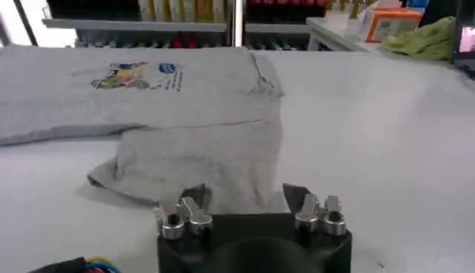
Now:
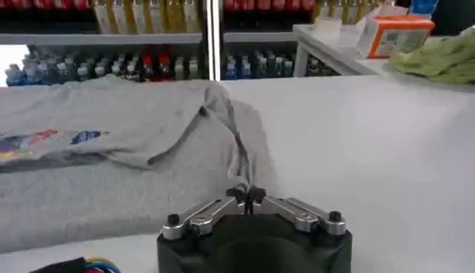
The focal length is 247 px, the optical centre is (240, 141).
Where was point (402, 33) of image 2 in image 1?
[394, 21]
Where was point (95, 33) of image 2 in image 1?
[136, 20]
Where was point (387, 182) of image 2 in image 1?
[354, 102]
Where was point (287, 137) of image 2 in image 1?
[293, 80]
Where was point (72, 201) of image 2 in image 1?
[164, 98]
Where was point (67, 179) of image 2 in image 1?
[157, 90]
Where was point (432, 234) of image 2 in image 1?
[373, 121]
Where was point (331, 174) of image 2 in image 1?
[319, 97]
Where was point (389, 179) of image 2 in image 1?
[356, 101]
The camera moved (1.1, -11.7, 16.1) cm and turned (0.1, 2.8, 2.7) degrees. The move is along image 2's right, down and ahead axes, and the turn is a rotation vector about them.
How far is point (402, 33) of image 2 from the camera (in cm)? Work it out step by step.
Same point in image 1: (394, 21)
Lens distortion: small
Without the rotation = (394, 21) rotated by (-0.1, -2.8, -2.7) degrees = (372, 18)
Shift in x = 372 - 402 = -30 px
Pixels from centre = 372 - 240 = 132 px
Depth = (focal length * move right - pixels from centre * move ahead) / shift = (247 * 1.1 - 132 * 16.1) / (-30) = (271.7 - 2125.2) / (-30) = -1853.5 / (-30) = 61.8 cm
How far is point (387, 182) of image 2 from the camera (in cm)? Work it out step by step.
Same point in image 1: (354, 102)
Lens distortion: small
Without the rotation = (354, 102) rotated by (-0.1, -2.8, -2.7) degrees = (338, 98)
Shift in y = 98 - 182 = -84 px
Pixels from centre = 98 - 141 = -43 px
Depth = (focal length * move down - pixels from centre * move ahead) / shift = (247 * (-11.7) - (-43) * 16.1) / (-84) = (-2889.9 - (-692.3)) / (-84) = -2197.6 / (-84) = 26.2 cm
